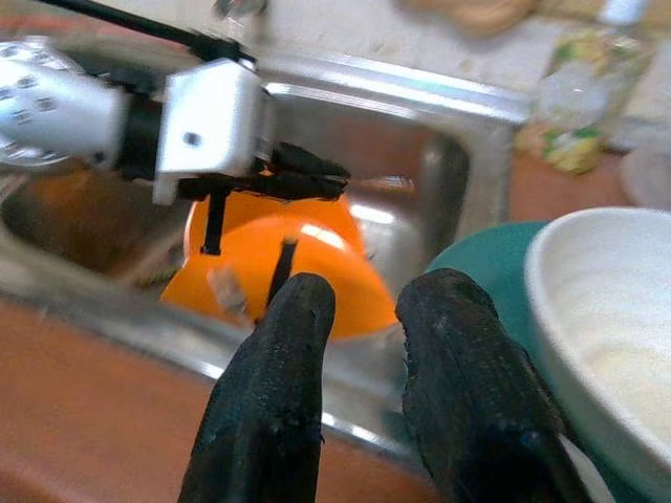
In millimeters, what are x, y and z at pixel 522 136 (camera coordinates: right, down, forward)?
(202, -119, 451)

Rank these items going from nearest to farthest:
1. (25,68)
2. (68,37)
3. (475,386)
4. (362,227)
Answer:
1. (475,386)
2. (25,68)
3. (362,227)
4. (68,37)

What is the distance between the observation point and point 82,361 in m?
0.214

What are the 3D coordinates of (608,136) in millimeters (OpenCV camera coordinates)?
(268, -108, 411)

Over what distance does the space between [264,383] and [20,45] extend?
9.35 inches

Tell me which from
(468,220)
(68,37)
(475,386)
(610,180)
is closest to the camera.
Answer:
(475,386)

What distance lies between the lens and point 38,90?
7.99 inches

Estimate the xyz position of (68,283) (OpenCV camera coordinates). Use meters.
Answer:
(-0.157, 0.021, 0.250)

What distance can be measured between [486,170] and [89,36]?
633 millimetres

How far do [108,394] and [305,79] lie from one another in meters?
0.492

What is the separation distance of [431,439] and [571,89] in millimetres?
428

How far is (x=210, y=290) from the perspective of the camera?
430mm

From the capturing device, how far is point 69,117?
0.683 feet

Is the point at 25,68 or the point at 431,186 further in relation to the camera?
the point at 431,186

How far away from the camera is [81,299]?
0.240m

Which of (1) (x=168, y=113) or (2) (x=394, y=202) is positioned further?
(2) (x=394, y=202)

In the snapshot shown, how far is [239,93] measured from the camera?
0.181 meters

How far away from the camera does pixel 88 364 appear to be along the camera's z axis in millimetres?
213

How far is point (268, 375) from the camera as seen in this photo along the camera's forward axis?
0.214 feet

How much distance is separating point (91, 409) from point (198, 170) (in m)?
0.120

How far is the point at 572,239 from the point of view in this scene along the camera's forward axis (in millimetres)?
212

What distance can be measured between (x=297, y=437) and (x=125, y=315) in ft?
0.669

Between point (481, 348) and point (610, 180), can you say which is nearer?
point (481, 348)
